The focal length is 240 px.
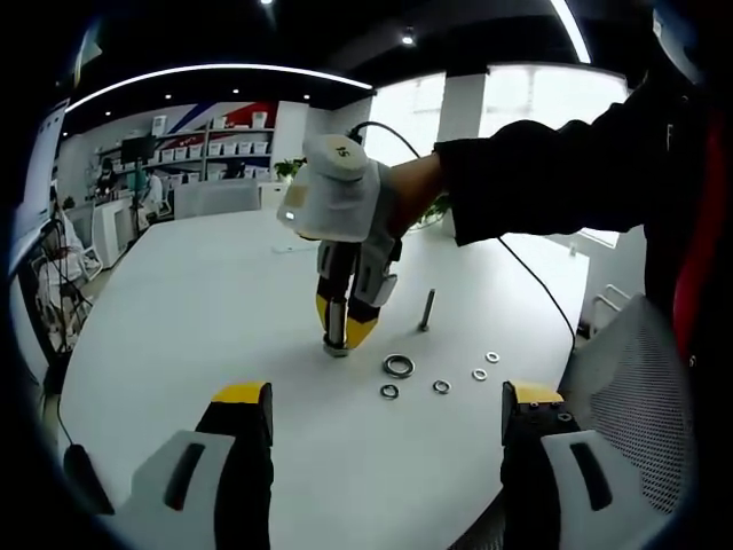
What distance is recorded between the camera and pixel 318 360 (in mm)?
249

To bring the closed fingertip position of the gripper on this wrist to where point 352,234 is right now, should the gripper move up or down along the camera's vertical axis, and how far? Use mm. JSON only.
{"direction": "up", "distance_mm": 89}

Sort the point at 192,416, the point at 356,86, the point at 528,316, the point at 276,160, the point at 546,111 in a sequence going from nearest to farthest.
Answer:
the point at 192,416, the point at 528,316, the point at 546,111, the point at 356,86, the point at 276,160

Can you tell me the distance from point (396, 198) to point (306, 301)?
0.758ft

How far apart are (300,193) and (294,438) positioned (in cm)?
18.8

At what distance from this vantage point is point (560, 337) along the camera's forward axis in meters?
0.345

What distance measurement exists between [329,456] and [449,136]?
3.234 m

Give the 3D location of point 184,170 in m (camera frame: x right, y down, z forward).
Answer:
(-3.780, -2.138, 3.207)

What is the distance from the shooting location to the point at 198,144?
10.437 feet

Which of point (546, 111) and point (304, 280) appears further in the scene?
point (546, 111)

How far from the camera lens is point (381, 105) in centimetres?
349.4

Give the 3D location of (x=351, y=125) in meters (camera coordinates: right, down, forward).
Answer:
(-0.583, -3.204, 4.267)

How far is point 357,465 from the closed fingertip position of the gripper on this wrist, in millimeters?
91

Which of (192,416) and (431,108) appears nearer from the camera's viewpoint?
(192,416)

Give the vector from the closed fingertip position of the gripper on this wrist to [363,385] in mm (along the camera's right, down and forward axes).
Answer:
(-19, 47, 111)

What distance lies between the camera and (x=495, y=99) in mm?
1962

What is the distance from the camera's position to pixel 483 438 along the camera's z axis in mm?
174

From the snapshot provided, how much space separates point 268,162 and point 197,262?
5.125 m

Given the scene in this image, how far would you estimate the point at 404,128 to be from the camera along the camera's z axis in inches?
126.38

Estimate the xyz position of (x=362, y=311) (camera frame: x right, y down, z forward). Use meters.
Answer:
(-0.015, 0.029, 0.222)

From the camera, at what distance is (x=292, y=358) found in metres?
0.243

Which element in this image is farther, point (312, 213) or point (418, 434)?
point (418, 434)

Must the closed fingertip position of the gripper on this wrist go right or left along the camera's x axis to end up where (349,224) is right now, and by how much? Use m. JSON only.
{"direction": "left", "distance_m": 0.023}

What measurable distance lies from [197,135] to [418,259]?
17.021 feet

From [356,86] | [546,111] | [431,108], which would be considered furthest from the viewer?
[356,86]

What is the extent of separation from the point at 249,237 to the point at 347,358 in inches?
20.57

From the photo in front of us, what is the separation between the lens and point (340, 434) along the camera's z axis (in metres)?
0.170
